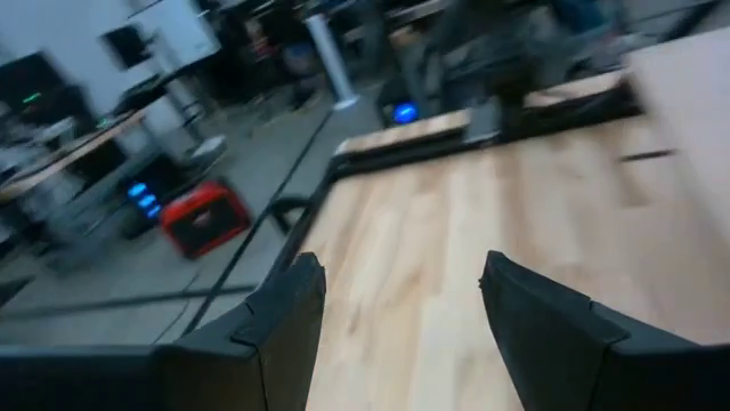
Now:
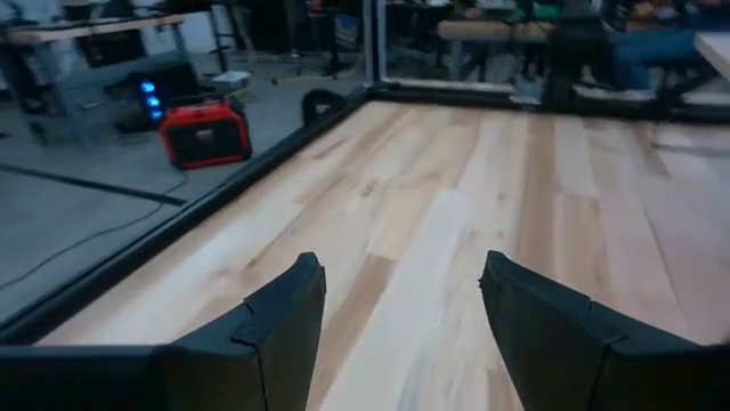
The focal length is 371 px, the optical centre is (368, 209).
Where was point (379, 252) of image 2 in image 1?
out of view
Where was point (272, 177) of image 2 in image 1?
hidden
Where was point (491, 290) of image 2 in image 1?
on the gripper
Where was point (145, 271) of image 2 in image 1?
out of view
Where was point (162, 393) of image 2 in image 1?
on the gripper
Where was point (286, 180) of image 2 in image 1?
hidden
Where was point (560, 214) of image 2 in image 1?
hidden
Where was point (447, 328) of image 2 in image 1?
out of view
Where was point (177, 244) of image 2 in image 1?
out of view
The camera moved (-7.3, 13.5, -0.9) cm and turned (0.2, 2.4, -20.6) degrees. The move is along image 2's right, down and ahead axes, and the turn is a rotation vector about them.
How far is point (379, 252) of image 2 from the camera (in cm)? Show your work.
Match in image 1: out of view, so can't triangulate
Depth by eye ≈ 33.0 cm
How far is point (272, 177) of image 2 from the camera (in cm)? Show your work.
Match in image 1: hidden, so can't triangulate
Depth by eye ≈ 45.3 cm
